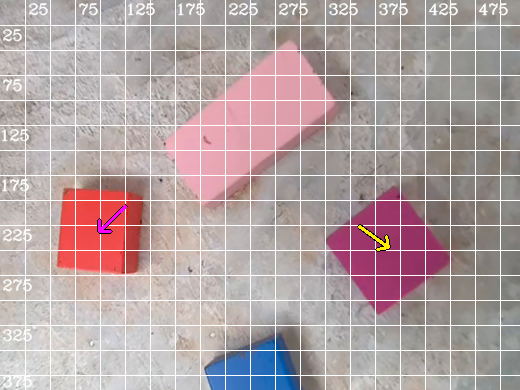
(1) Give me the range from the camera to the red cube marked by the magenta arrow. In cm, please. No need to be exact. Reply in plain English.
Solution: About 20 centimeters from the camera.
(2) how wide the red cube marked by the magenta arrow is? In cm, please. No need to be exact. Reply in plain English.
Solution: Around 3 centimeters, I'd say.
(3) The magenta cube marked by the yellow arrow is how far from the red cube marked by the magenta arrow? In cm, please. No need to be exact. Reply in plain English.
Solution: I get 11 centimeters.
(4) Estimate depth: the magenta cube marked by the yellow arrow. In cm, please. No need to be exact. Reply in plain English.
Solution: Close to 17 centimeters.
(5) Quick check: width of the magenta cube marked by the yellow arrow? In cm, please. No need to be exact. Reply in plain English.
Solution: Approximately 3 centimeters.
